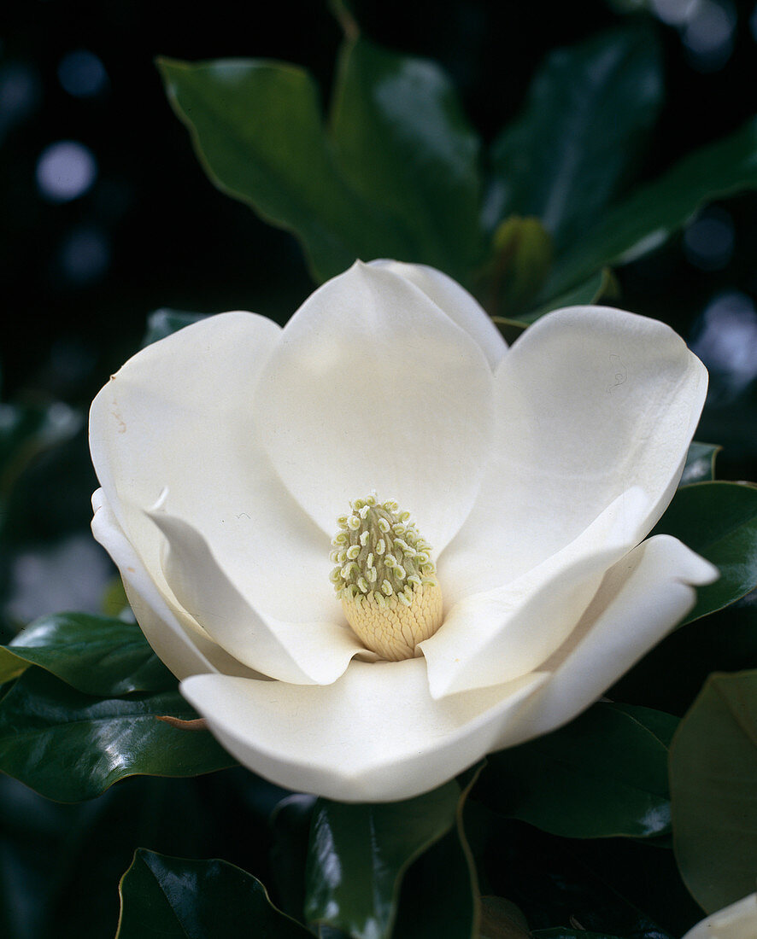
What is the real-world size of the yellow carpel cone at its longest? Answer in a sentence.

The true length of the yellow carpel cone, not its pixel size, is 0.052 m.

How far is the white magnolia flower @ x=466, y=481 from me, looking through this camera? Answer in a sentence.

The white magnolia flower @ x=466, y=481 lies at roughly 0.443 m from the camera.

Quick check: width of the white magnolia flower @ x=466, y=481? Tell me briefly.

Edge to edge, the white magnolia flower @ x=466, y=481 spans 0.175 m.

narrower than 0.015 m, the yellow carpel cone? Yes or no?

no

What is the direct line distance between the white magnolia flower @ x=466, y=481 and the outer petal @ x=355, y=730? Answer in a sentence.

The real-world distance between the white magnolia flower @ x=466, y=481 and the outer petal @ x=355, y=730 is approximately 0.104 m.

